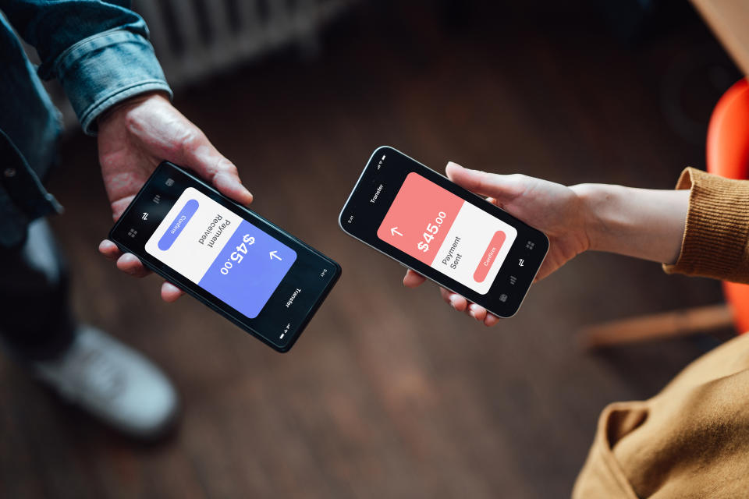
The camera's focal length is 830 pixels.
distance from the white sneaker at pixel <113, 384> to the denim cuff at pixel <107, 73> is roughly 44.8cm
The actual distance between the spot at <33, 31> and the spot at <481, 291> is close to 44.5cm.
From the viewpoint of this photo, the spot at <276, 197> is 115.1cm away.
Between the spot at <276, 197> and the spot at <216, 381>, the distance is 26.3cm.
The z-distance from the camera to the white sneaker at pixel <113, 384> is 102.5cm.
In this image, the depth of the spot at <33, 31> is roughly 70.6cm.
